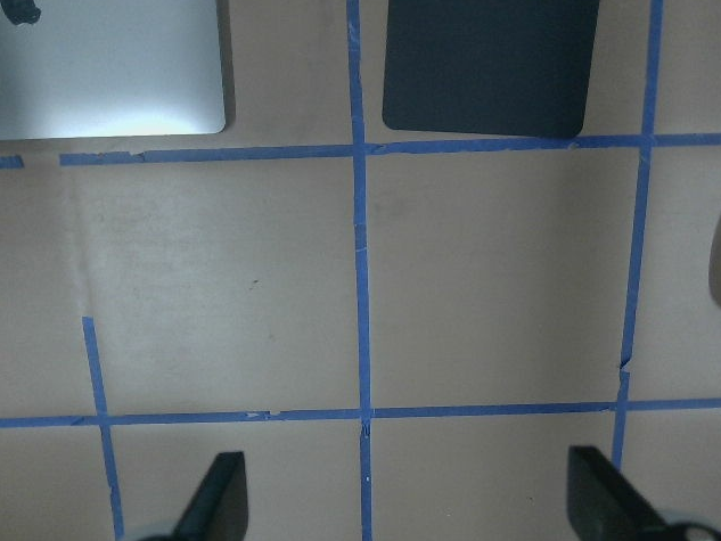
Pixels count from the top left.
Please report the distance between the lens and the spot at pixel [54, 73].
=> 16.7 inches
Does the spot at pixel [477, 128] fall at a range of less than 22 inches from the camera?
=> Yes
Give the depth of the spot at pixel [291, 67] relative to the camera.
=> 16.8 inches
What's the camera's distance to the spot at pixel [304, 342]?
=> 18.9 inches
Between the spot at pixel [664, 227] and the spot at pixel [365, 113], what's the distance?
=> 10.8 inches
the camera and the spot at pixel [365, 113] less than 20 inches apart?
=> Yes
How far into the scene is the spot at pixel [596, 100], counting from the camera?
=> 16.9 inches
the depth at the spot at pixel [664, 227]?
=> 17.8 inches
